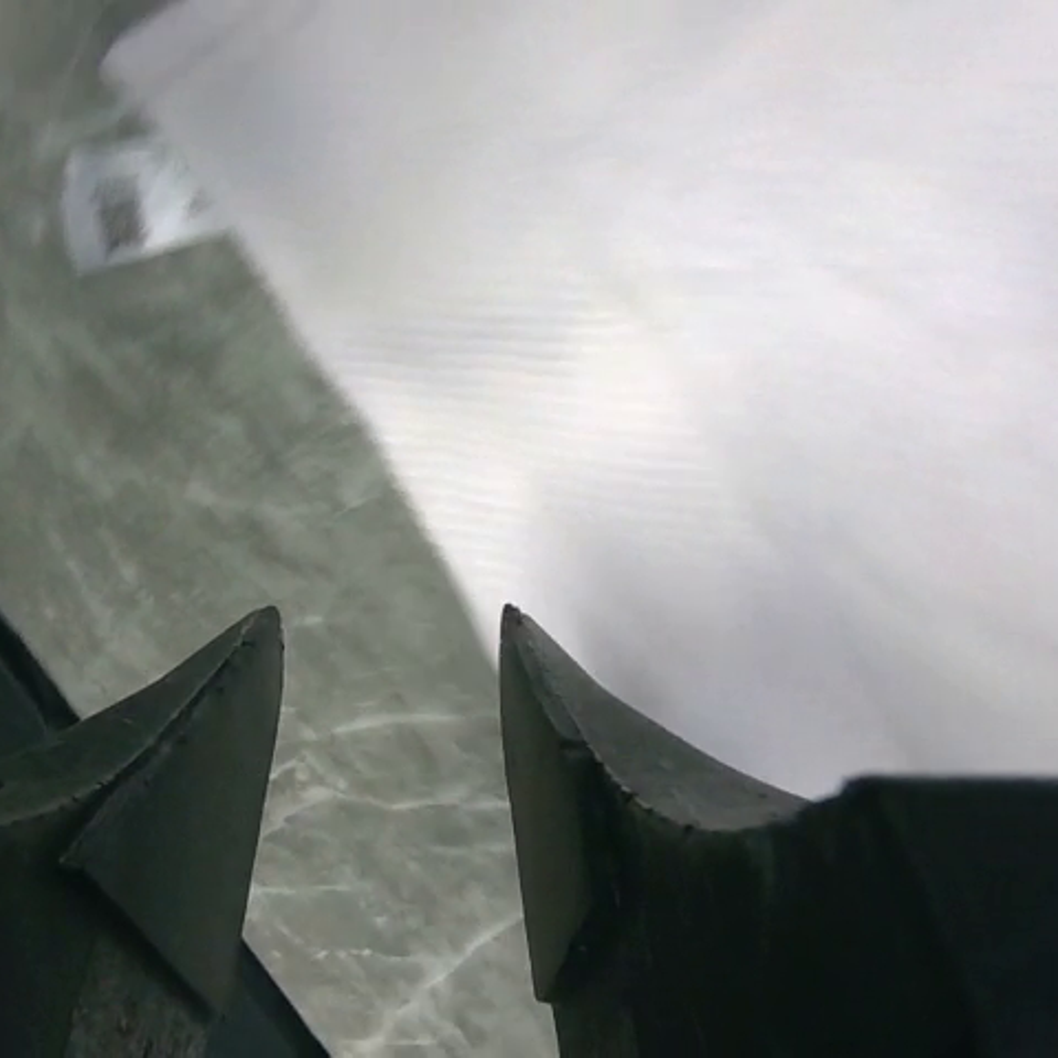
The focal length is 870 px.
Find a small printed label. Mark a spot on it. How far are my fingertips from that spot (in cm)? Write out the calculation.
Where the fingertips would meet: at (387, 633), depth: about 14.9 cm
Small printed label: at (133, 203), depth: about 25.7 cm
Ahead = object depth - fingertip depth = 25.7 - 14.9 = 10.8 cm
Right of the fingertips: about -8.0 cm
Down from the fingertips: about -11.4 cm
Distance = sqrt(ahead^2 + right^2 + down^2) = sqrt(10.8^2 + (-8.0)^2 + (-11.4)^2) = 17.6 cm
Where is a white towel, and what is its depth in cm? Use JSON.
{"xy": [702, 303], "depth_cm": 21.6}
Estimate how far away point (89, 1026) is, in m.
0.071
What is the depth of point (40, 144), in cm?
26.2
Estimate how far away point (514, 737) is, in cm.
12.5
